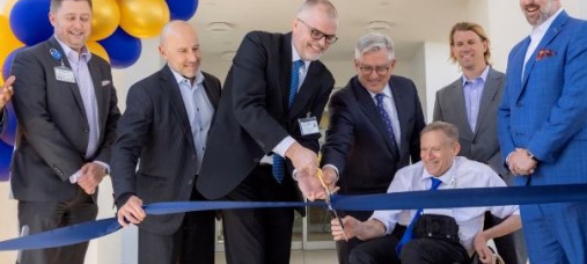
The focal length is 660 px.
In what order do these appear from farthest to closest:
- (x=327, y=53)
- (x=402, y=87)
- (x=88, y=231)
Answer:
(x=327, y=53), (x=402, y=87), (x=88, y=231)

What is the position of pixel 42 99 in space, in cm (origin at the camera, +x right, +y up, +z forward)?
(-93, 12, 247)

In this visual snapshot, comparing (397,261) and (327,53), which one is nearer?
(397,261)

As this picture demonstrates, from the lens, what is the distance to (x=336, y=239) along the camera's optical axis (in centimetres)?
271

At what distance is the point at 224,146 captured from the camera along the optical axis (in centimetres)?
236

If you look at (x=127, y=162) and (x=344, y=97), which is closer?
(x=127, y=162)

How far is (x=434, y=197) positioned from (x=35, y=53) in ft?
5.17

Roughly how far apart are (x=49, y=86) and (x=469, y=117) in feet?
6.71

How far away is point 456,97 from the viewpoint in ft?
11.3

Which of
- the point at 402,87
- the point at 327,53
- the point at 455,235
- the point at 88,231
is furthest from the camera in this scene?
the point at 327,53

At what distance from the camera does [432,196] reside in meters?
1.91

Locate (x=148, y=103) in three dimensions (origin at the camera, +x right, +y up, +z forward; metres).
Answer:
(-0.53, 0.10, 2.43)

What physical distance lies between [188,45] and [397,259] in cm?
117

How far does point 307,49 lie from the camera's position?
7.80 ft

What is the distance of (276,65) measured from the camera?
2.39 m

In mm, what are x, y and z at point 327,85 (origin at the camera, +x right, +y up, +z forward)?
(127, 178, 2512)

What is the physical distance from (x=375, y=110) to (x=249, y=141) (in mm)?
834

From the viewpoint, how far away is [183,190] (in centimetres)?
241

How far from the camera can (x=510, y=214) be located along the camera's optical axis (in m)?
2.78

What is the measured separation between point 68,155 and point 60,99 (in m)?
0.23

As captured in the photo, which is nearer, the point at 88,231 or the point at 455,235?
the point at 88,231

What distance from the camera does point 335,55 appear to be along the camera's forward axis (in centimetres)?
963

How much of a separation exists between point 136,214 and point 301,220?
26.9 feet
